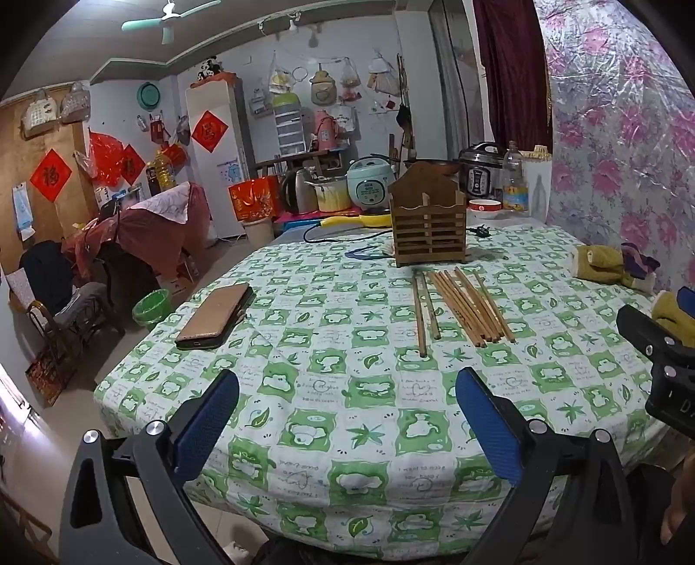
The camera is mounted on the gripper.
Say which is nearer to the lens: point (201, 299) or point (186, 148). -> point (201, 299)
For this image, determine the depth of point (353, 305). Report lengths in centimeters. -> 38.7 cm
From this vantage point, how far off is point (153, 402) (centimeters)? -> 22.3 cm
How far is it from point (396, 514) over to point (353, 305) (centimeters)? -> 28.2 cm
